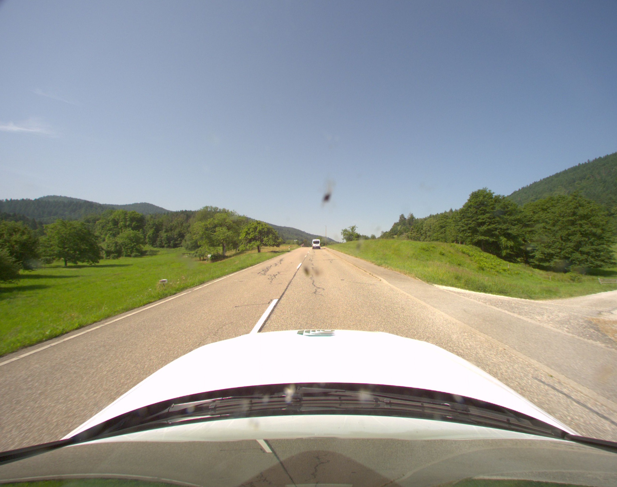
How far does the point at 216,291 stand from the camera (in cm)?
831

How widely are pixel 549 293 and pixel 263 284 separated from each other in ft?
60.1

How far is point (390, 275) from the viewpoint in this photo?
10.5 m

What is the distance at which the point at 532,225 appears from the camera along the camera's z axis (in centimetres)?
6830

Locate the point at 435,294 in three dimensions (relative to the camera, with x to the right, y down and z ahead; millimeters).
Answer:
(3714, 1559, 6983)

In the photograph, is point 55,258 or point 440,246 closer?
point 440,246

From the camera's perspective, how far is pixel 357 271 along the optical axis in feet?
40.8

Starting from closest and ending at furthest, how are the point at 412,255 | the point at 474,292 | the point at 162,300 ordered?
the point at 162,300 < the point at 474,292 < the point at 412,255

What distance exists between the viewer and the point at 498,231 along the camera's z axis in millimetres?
55080

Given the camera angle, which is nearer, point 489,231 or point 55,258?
point 489,231

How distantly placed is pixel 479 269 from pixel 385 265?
20211 mm

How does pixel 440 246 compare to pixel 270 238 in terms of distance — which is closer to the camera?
pixel 440 246

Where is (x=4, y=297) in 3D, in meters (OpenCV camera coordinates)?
(-31.14, 5.54, 23.29)

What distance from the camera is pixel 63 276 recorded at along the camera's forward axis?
43.2 m

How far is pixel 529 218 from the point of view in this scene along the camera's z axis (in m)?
63.4

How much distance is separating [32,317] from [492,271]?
42.1 m

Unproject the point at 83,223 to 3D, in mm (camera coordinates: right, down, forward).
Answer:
(-74112, -5814, 74588)

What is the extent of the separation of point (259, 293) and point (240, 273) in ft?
22.2

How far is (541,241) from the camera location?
61045mm

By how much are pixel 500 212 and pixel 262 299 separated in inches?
2986

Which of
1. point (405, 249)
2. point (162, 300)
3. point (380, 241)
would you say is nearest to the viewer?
point (162, 300)

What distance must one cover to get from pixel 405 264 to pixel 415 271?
128 inches

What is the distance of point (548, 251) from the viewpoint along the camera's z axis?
177ft
